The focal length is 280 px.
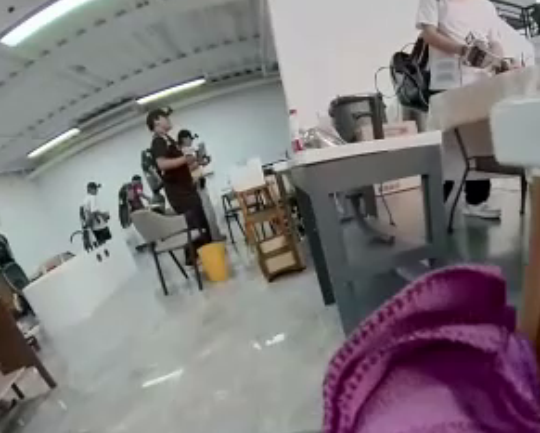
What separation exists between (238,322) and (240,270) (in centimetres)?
97.1

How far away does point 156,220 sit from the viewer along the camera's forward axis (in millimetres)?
2397

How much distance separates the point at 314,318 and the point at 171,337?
1.002 metres

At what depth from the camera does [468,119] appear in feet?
3.121

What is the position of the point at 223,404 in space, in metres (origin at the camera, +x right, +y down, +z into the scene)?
(-0.238, 0.745, 1.027)

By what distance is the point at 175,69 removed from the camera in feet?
16.311

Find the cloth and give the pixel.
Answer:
(424, 378)

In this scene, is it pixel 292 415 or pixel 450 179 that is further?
pixel 450 179

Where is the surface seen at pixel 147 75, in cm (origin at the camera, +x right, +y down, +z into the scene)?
(-214.4, -240.5, 488.4)

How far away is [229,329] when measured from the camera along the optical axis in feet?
5.323

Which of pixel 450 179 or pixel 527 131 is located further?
pixel 450 179

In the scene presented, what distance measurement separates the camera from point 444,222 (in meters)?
0.775

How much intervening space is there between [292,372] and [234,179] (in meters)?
1.542

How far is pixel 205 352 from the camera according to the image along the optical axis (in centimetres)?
147.1

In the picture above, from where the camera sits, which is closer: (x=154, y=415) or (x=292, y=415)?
(x=292, y=415)

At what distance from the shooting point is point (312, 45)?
282.3cm

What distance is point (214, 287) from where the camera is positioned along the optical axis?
95.38 inches

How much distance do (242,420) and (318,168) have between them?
92.5 cm
